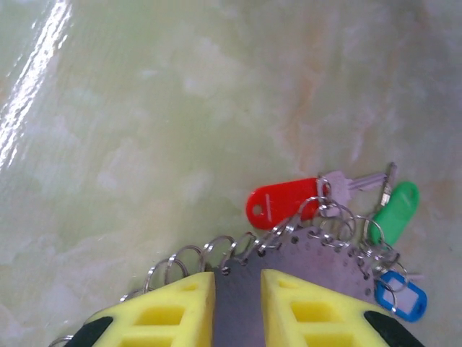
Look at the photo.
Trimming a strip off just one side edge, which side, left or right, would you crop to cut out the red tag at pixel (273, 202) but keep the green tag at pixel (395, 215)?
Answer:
Left
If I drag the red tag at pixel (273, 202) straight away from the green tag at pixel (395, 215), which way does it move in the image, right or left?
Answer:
Left
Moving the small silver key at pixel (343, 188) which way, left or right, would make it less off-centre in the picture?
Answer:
Left
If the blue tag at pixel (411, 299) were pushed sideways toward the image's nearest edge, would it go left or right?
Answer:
Right
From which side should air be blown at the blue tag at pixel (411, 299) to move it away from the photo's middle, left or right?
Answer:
Left
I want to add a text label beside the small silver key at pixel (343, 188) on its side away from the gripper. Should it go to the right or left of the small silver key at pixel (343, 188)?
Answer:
Right
